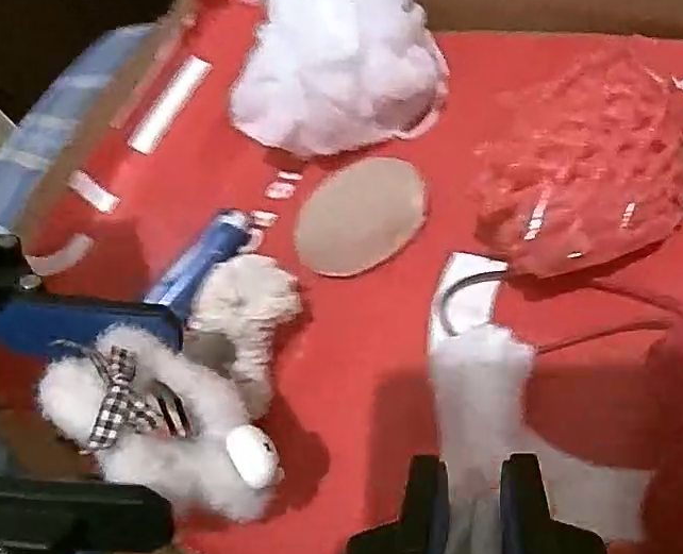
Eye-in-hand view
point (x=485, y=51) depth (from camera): 0.280 m
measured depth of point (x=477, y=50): 0.284 m
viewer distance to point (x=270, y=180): 0.305 m
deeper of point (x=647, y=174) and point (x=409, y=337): point (x=409, y=337)
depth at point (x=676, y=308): 0.177 m
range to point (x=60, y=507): 0.122 m
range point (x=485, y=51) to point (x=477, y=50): 0.005 m
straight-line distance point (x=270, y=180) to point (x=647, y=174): 0.182 m
